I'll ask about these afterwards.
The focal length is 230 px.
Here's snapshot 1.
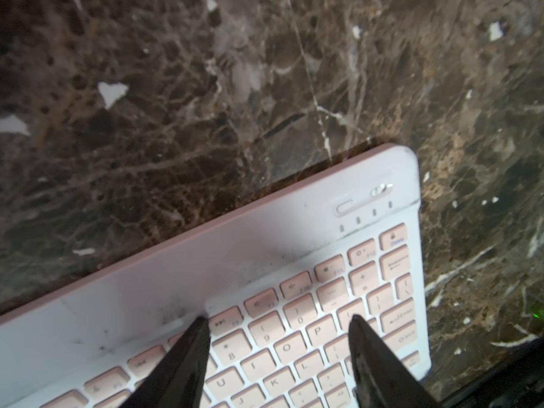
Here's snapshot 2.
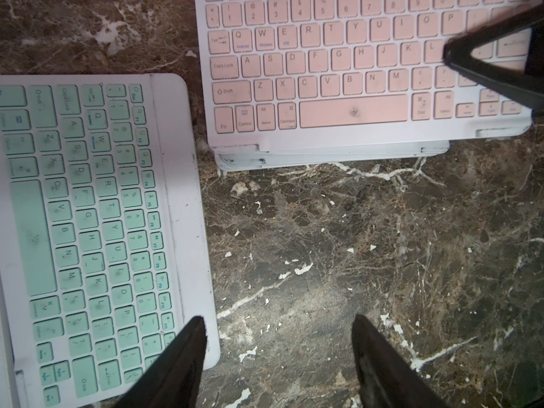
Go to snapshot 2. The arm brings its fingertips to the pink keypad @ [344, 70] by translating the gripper 2.0 inches right, 3.6 inches up and 5.3 inches forward.
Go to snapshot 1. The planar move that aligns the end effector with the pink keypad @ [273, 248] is 0.1 inches left and 1.2 inches up.
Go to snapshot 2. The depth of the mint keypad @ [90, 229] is 7.4 inches.
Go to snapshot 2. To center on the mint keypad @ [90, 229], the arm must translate left.
